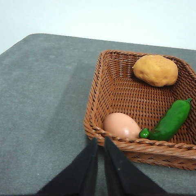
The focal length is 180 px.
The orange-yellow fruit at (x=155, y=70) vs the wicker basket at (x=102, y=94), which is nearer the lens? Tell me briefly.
the wicker basket
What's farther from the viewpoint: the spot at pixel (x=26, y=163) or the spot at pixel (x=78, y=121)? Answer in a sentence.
The farther one is the spot at pixel (x=78, y=121).
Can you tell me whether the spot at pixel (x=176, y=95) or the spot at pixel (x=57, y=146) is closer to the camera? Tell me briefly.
The spot at pixel (x=57, y=146), by the look of it.
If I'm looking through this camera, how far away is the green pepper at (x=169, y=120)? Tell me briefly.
About 273 millimeters.
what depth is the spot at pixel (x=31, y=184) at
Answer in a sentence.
Its depth is about 212 millimeters.
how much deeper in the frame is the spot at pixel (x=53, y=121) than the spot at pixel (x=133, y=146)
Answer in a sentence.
It's 108 millimeters deeper.
